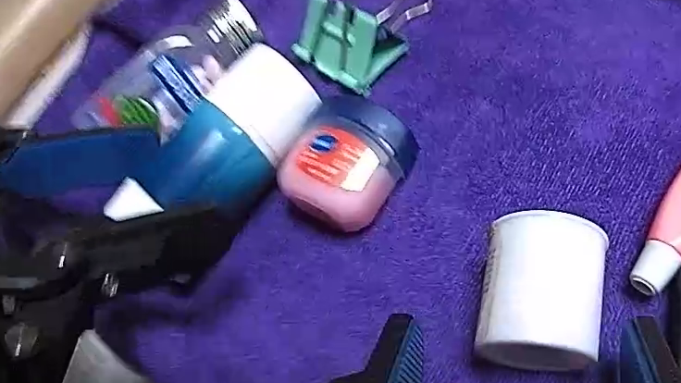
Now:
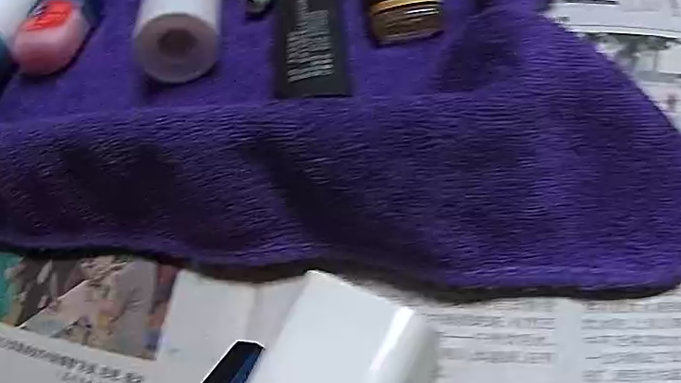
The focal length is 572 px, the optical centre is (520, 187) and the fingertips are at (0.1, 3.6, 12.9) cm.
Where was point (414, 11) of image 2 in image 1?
out of view
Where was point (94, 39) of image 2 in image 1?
[400, 196]
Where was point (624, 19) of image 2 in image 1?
out of view
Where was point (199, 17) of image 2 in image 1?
[577, 348]
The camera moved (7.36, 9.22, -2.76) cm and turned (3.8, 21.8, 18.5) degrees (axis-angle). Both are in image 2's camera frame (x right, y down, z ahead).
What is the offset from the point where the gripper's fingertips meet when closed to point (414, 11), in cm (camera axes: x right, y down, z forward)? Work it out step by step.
In image 1: out of view, so can't triangulate
Depth ~ 16.0 cm
Right of the camera ~ -3.1 cm
Down from the camera ~ -5.1 cm
From the fingertips = (right, down, depth) - fingertips = (-3.1, -5.1, 16.0) - (0.1, 3.6, 12.9) = (-3.2, -8.7, 3.1) cm
Is that point where the fingertips would close? no
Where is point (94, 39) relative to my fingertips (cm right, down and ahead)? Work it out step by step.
In image 1: (400, 196)
Lens distortion: too large to triangulate
Depth ~ 16.9 cm
Right of the camera ~ -16.3 cm
Down from the camera ~ -5.7 cm
From the fingertips = (right, down, depth) - fingertips = (-16.3, -5.7, 16.9) - (0.1, 3.6, 12.9) = (-16.4, -9.3, 4.0) cm
Is that point where the fingertips would close? no
